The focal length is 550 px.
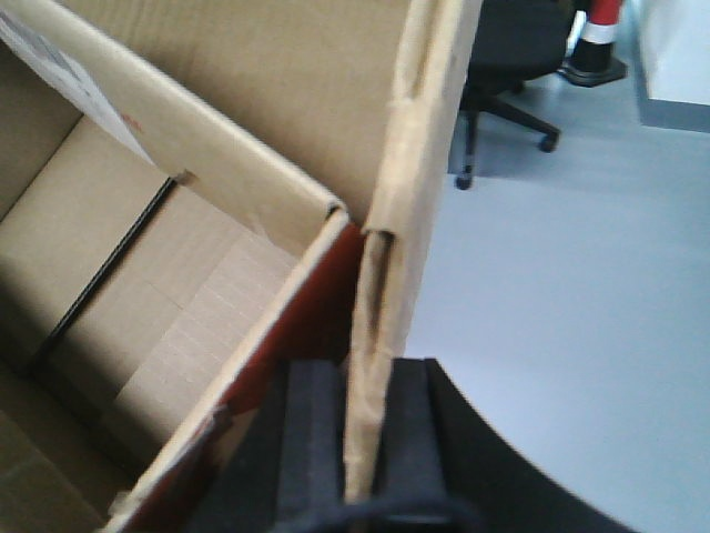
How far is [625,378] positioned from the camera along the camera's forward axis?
111.8 cm

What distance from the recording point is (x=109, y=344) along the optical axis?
29.7 cm

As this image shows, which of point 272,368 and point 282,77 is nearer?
point 272,368

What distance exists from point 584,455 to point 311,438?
46.67 inches

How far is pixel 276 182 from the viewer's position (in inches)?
6.50

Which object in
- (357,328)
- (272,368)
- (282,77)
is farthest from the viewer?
(282,77)

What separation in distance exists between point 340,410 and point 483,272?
111.6 cm

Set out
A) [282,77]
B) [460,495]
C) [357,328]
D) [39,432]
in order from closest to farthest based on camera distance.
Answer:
1. [460,495]
2. [357,328]
3. [39,432]
4. [282,77]

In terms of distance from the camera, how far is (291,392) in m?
0.10

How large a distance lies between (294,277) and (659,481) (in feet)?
3.65

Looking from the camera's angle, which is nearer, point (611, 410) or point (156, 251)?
point (156, 251)

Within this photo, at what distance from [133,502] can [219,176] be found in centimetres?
13.4

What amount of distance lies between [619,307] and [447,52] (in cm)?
120.9

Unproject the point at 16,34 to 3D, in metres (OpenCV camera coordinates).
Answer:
(-0.147, -0.093, 0.240)

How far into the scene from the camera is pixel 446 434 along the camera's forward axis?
85 millimetres

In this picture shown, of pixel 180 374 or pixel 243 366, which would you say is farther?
pixel 180 374

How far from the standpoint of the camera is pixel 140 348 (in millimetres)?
295

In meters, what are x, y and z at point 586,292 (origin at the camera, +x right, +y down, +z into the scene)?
(0.511, 0.094, 1.213)

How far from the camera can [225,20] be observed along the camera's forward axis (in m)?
0.30

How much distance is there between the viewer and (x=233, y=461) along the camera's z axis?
0.08 metres

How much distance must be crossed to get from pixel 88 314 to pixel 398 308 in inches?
9.98

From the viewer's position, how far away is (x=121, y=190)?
317 mm

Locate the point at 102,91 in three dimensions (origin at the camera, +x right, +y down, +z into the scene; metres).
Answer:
(-0.098, -0.062, 0.215)
